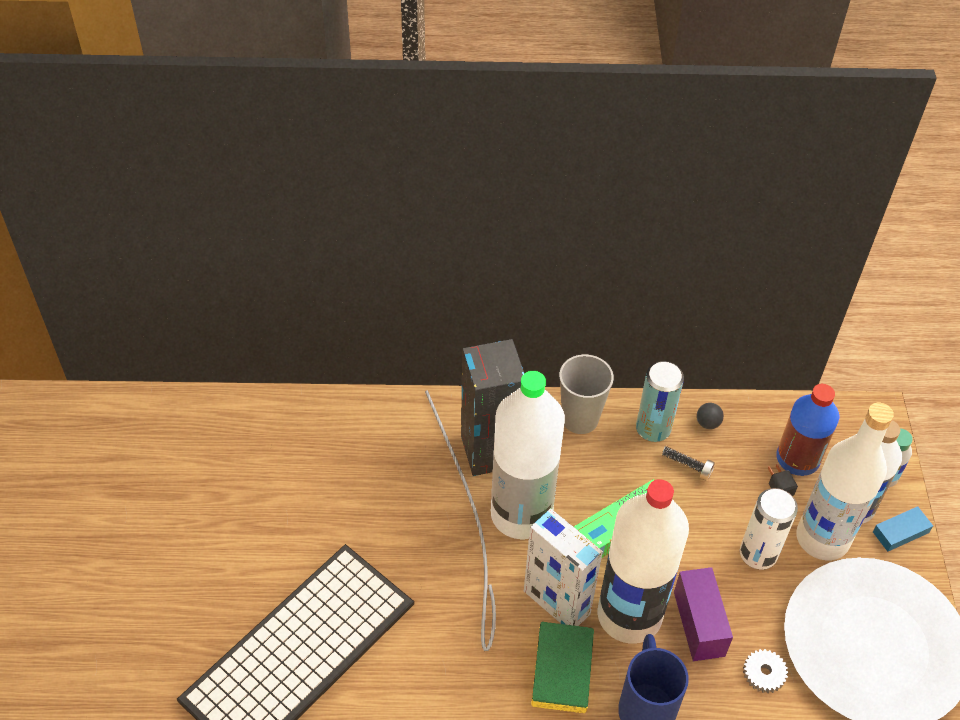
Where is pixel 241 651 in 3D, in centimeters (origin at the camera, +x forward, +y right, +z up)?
(165.2, -30.9, -37.7)

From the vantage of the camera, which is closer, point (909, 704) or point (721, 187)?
point (909, 704)

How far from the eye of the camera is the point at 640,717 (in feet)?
5.14

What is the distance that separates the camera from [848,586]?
5.698 ft

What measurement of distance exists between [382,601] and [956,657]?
0.76 meters

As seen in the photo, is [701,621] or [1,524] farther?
[1,524]

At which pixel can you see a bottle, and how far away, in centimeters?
(808, 431), 177.1 centimeters

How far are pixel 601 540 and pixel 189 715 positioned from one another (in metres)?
0.58

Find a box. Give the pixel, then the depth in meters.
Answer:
(561, 569), 1.602 meters

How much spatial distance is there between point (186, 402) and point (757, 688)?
0.92m

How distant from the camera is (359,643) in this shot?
1.66m

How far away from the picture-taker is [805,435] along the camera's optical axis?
5.842ft

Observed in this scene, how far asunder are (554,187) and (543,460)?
572mm

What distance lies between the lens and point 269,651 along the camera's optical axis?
1.66 m

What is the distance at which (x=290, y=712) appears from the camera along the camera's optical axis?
1607 mm

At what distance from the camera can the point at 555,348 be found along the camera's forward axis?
236.1 centimetres

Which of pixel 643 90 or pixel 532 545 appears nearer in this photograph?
pixel 532 545

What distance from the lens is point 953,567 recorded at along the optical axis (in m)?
2.72

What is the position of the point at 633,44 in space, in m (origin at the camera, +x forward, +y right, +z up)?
(3.762, 0.452, 0.930)
